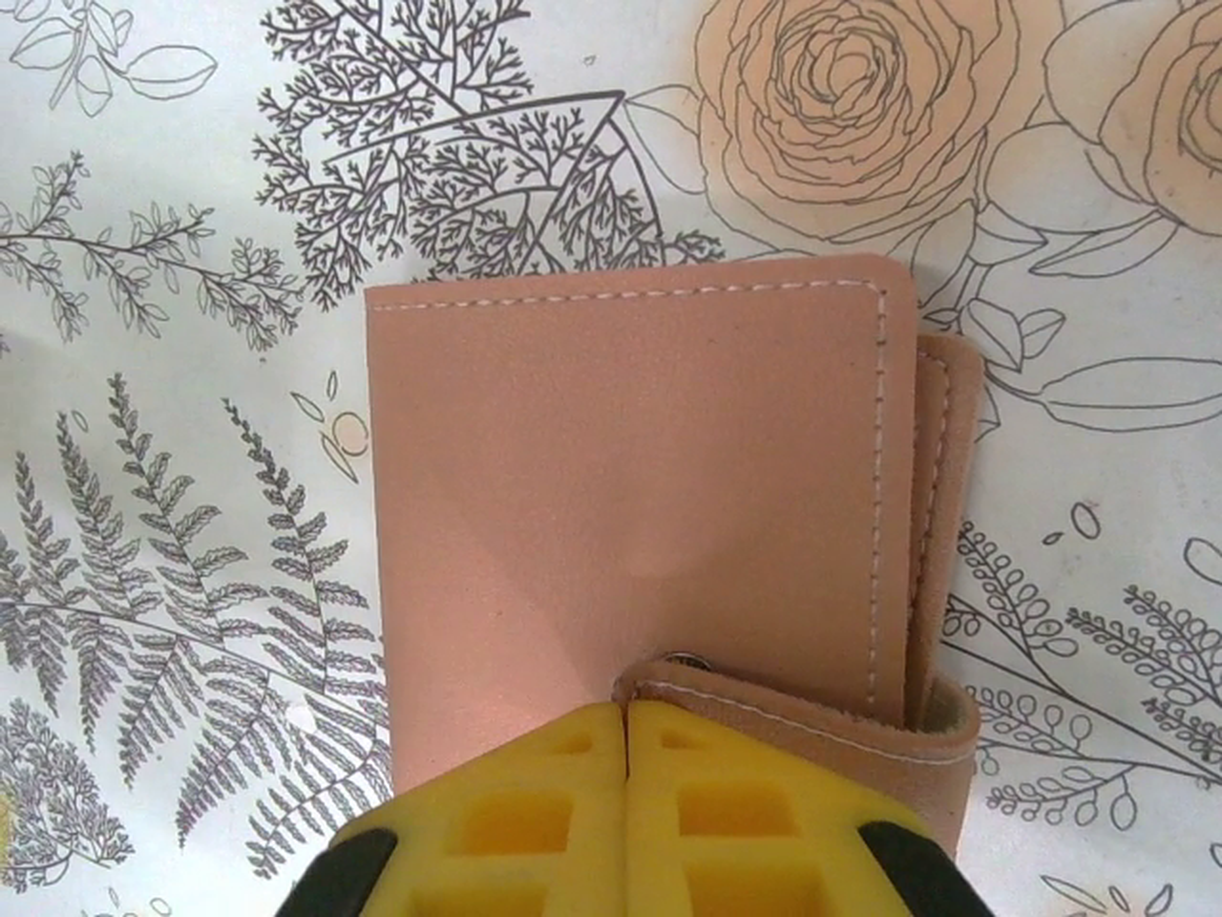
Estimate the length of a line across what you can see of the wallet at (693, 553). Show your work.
Physical size ≈ 7.8 cm
Endpoints: (380, 553), (955, 553)
Apparent size = 955 − 380 = 575 px
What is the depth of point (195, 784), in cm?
15.7
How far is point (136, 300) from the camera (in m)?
0.136
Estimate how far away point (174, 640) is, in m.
0.150
